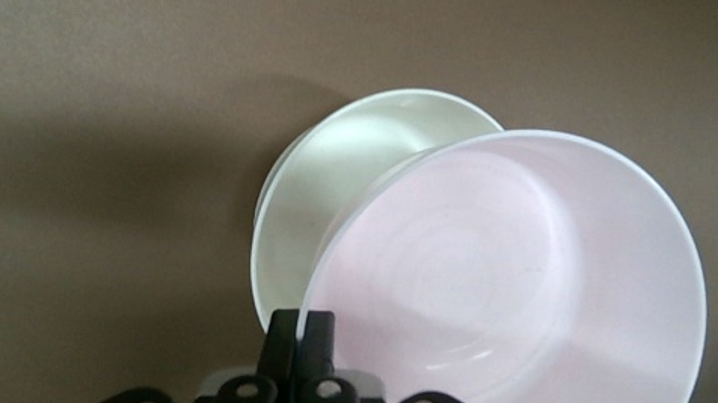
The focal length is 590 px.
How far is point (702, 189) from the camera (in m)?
0.327
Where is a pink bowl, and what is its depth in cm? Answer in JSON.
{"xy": [515, 284], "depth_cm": 19.1}
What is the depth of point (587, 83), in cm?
28.7
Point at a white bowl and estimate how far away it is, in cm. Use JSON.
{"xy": [334, 178], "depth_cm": 24.0}
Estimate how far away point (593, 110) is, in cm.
29.1
